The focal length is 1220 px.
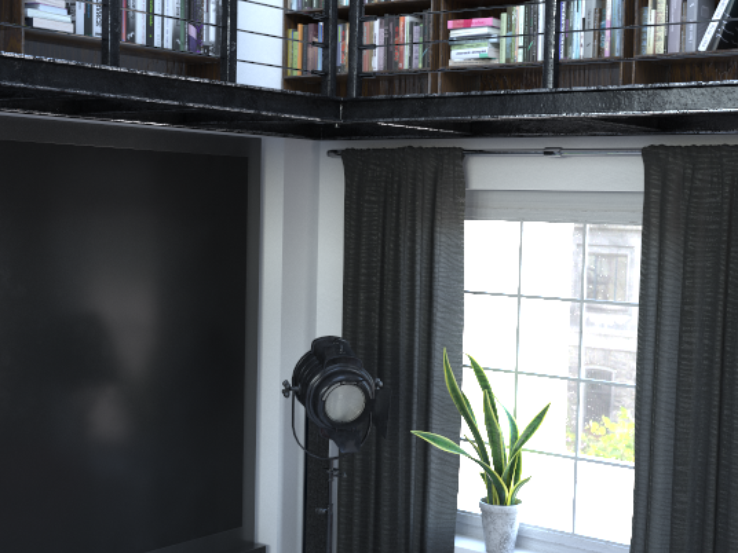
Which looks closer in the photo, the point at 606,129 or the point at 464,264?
the point at 606,129

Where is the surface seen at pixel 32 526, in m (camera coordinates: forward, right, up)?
(4.90, -1.35, -1.00)

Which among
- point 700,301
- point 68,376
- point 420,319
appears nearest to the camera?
point 700,301

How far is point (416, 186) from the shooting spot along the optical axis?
547 centimetres

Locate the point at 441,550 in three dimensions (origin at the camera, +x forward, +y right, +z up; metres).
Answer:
(5.42, 0.32, -1.23)

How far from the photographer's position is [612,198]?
5.10m

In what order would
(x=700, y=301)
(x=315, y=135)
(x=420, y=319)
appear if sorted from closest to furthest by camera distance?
1. (x=700, y=301)
2. (x=420, y=319)
3. (x=315, y=135)

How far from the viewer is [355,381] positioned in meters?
4.74

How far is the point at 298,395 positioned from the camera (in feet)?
16.6

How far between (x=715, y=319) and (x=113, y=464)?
256 cm

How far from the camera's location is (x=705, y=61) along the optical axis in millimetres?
4606

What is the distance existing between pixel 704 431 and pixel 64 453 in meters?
2.56

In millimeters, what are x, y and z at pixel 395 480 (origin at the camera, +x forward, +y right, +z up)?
(5596, 124, -941)

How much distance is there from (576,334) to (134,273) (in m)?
1.92

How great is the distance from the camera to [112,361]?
5.17 metres

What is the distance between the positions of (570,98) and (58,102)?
6.46 ft

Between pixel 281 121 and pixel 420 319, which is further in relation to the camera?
pixel 420 319

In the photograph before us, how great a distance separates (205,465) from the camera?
563 centimetres

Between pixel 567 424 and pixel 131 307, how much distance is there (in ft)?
6.40

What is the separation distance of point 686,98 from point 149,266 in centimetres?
252

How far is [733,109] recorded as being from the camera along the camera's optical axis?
11.9 feet

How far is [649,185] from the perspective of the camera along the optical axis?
476cm

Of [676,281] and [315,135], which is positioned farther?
[315,135]
